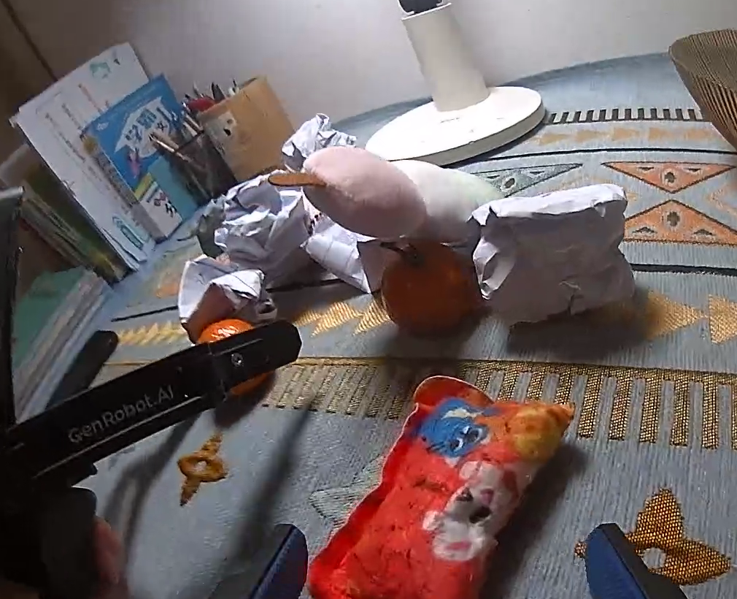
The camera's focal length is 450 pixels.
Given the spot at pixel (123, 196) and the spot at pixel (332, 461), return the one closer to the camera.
spot at pixel (332, 461)

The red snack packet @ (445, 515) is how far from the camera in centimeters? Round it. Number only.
10

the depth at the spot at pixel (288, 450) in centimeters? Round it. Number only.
18

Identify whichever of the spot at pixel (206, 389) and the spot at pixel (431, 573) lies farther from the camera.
spot at pixel (206, 389)

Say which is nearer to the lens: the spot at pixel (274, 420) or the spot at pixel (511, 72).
spot at pixel (274, 420)

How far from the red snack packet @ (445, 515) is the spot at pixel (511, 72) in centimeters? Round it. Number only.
43

